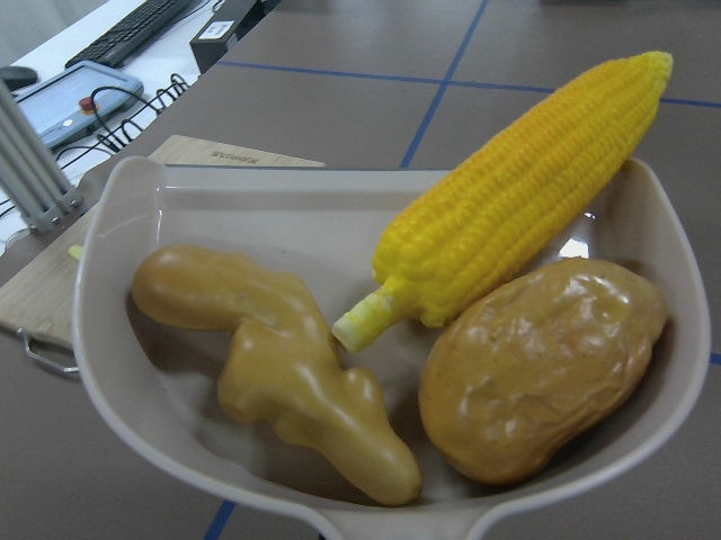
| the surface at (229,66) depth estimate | 34 inches |
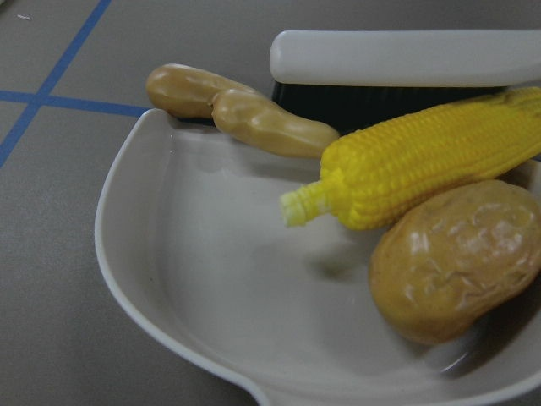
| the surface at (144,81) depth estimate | 12 inches |
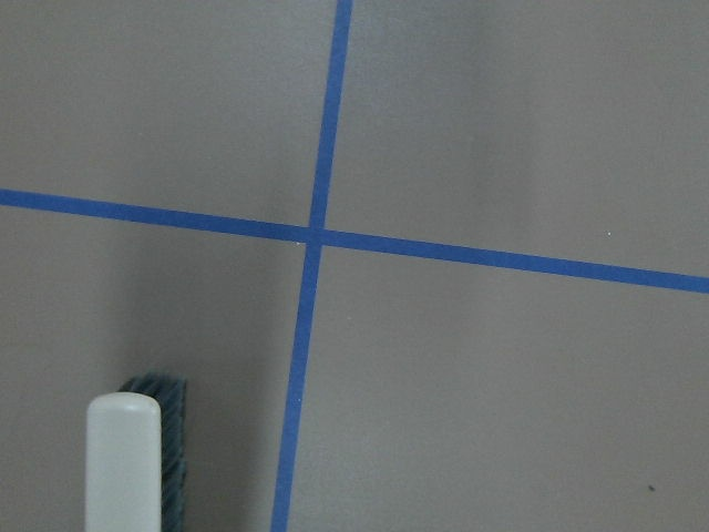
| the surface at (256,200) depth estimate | 13 inches |
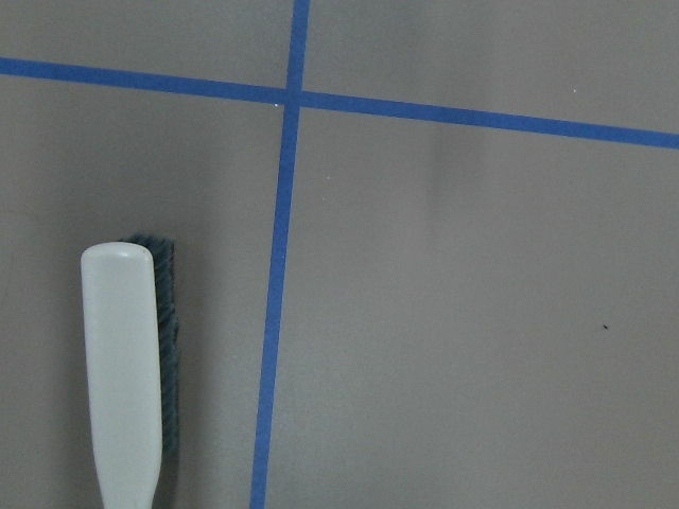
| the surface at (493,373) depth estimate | 14 inches |
